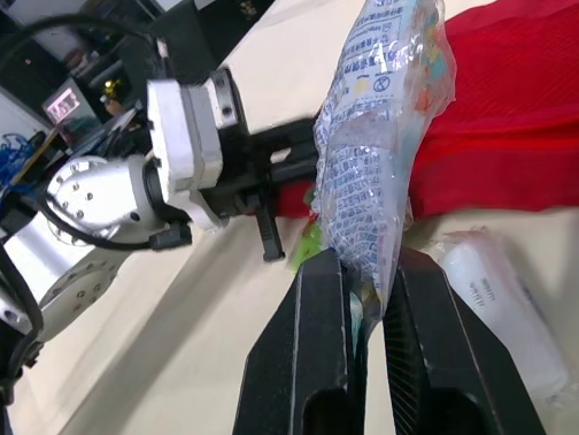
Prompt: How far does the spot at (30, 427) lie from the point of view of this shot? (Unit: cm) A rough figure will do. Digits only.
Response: 39

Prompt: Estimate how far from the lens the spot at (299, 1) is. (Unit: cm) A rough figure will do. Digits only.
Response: 66

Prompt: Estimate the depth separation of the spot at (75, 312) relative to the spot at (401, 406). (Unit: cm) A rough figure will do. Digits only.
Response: 26

